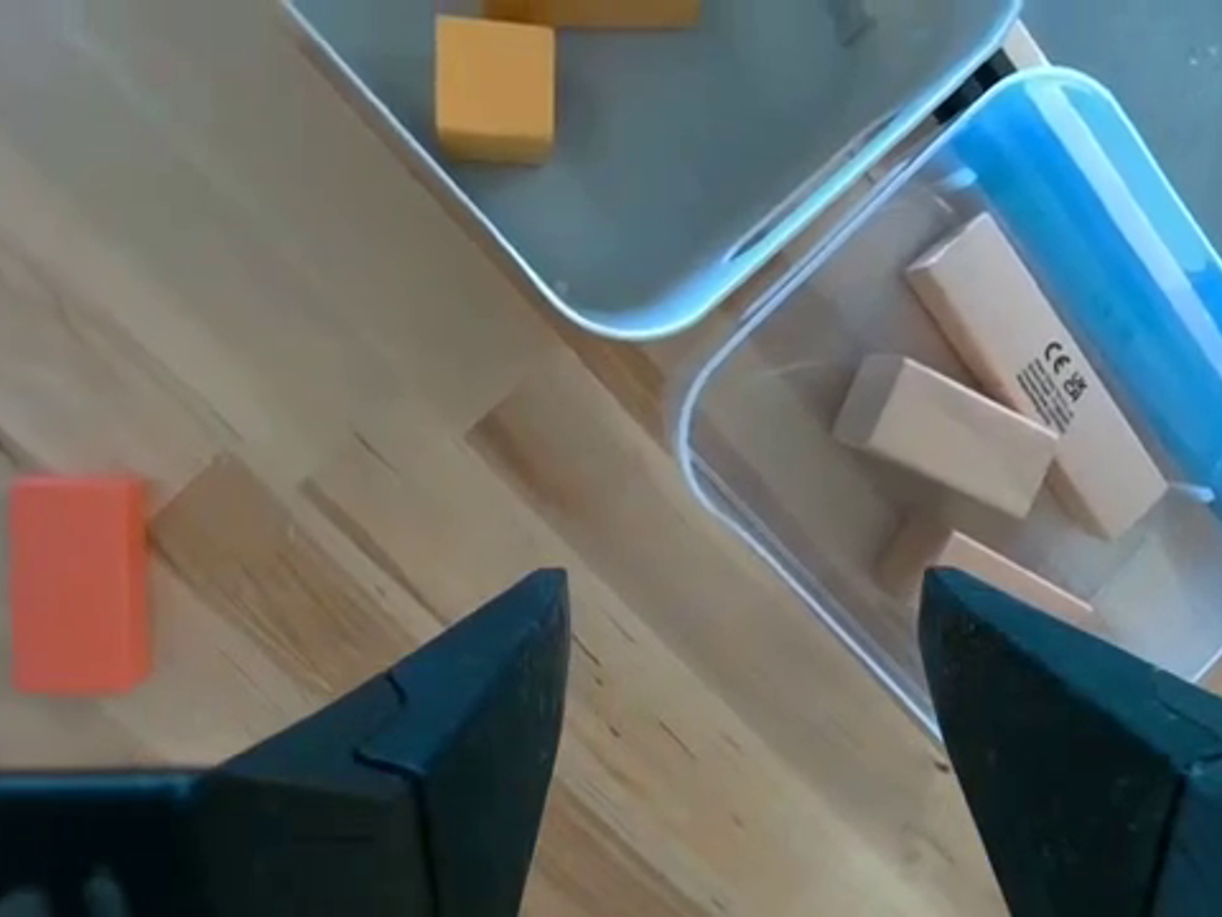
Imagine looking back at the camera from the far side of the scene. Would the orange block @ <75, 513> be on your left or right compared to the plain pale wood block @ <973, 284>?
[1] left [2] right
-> [2]
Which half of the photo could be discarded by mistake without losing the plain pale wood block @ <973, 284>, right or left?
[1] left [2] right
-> [1]
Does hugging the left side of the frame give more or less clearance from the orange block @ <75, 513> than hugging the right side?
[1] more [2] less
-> [2]
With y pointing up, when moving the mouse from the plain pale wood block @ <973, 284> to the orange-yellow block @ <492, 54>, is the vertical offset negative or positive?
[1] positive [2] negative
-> [1]
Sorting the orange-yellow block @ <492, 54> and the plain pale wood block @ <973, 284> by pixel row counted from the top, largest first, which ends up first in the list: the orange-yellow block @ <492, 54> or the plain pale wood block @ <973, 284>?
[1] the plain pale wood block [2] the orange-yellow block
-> [1]
